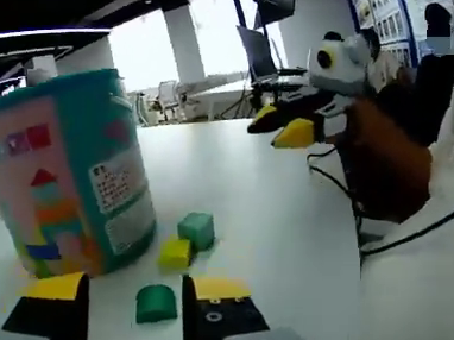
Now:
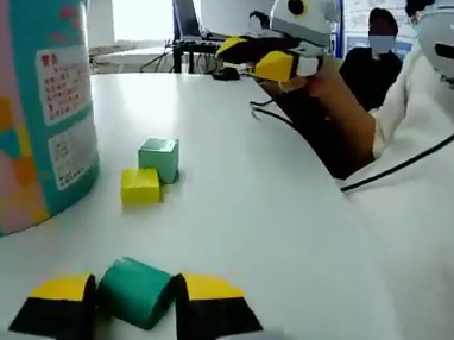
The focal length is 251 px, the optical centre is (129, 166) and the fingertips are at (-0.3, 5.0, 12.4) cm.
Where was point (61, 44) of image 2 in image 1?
[108, 155]
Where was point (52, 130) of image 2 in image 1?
[107, 216]
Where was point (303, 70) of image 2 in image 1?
[331, 130]
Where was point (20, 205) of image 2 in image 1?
[85, 264]
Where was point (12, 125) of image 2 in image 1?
[77, 217]
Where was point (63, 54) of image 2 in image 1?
[110, 162]
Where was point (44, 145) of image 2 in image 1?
[102, 228]
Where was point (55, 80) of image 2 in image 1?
[106, 183]
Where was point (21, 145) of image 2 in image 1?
[85, 229]
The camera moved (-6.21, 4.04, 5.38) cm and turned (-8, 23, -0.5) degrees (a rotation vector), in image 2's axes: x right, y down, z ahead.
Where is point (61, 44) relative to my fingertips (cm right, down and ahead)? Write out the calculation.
In image 1: (108, 155)
Lens distortion: too large to triangulate
Depth by eye: about 14.4 cm
Right of the camera: about -4.4 cm
Down from the camera: about -7.9 cm
From the fingertips = (right, down, depth) - fingertips = (-4.4, -7.9, 14.4) - (-0.3, 5.0, 12.4) = (-4.1, -12.9, 2.0) cm
Between the fingers? no
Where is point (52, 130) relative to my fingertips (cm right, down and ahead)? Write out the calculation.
In image 1: (107, 216)
Lens distortion: small
Without the rotation = (107, 216) rotated by (8, -23, 0.5) degrees = (-3, 183)
Parallax in x = -3 - 52 = -55 px
Pixels from centre = -3 - 129 = -132 px
Depth = (focal length * move right - pixels from centre * move ahead) / parallax = (251 * (-6.21) - (-132) * 5.38) / (-55) = (-1558.71 - (-710.16)) / (-55) = -848.55 / (-55) = 15.4 cm
Right of the camera: about -4.9 cm
Down from the camera: about -2.3 cm
From the fingertips = (right, down, depth) - fingertips = (-4.9, -2.3, 15.4) - (-0.3, 5.0, 12.4) = (-4.6, -7.3, 3.0) cm
Between the fingers? no
